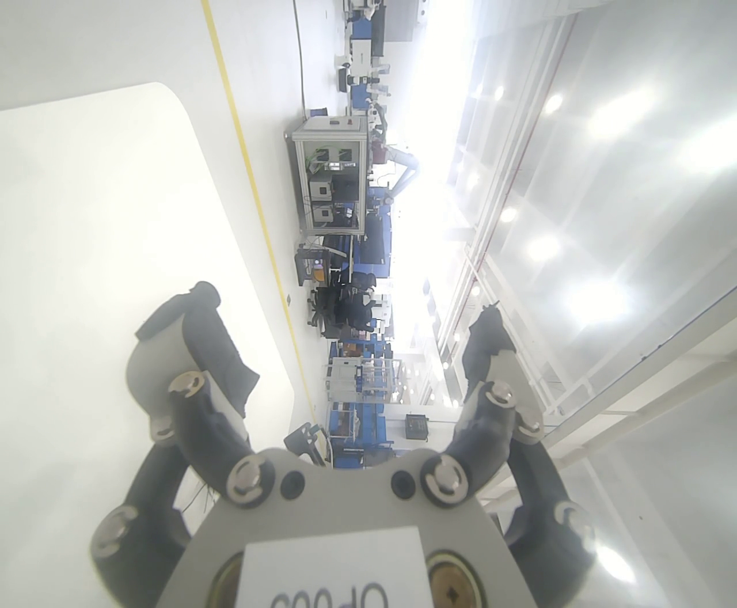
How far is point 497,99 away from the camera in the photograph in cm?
578.1

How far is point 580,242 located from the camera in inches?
155.39

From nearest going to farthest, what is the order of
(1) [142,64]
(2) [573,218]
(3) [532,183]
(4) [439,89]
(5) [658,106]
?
1. (1) [142,64]
2. (5) [658,106]
3. (2) [573,218]
4. (3) [532,183]
5. (4) [439,89]

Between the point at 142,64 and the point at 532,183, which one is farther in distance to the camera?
the point at 532,183

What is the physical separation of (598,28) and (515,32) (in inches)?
80.23

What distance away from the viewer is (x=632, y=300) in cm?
320.1

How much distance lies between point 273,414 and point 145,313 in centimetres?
58.2

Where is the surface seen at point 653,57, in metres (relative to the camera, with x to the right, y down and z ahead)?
(3.597, -2.949, 3.090)

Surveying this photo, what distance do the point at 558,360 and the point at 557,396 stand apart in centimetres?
65.2

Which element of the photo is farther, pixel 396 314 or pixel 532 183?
pixel 396 314

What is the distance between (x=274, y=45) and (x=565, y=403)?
19.841ft

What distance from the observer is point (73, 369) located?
9.46 inches

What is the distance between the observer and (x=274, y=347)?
2.645 ft

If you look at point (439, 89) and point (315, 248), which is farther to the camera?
point (439, 89)

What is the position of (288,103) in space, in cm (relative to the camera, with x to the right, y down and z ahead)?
(-76.1, -227.5, 294.9)

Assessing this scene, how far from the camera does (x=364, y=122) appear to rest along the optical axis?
3.168 m

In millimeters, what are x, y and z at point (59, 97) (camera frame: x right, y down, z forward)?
(-277, -192, 240)

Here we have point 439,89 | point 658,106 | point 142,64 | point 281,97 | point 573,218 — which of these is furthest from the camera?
point 439,89

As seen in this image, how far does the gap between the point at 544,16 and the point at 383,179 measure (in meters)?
3.976

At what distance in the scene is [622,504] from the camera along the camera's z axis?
11.574ft

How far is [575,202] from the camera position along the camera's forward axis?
159.88 inches

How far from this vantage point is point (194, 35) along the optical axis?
1387 mm

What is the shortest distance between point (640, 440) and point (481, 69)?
7.759m
